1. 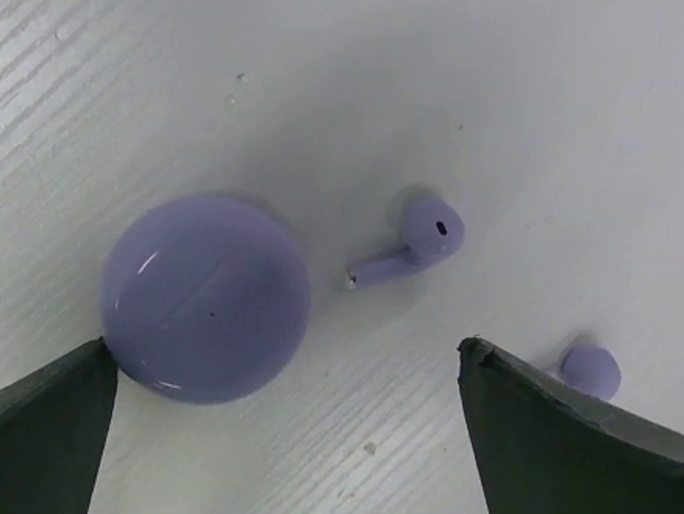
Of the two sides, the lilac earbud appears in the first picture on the right.
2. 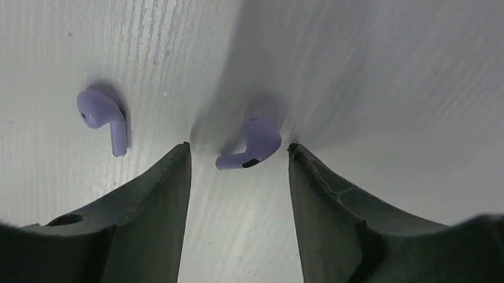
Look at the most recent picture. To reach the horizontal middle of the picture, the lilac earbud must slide right.
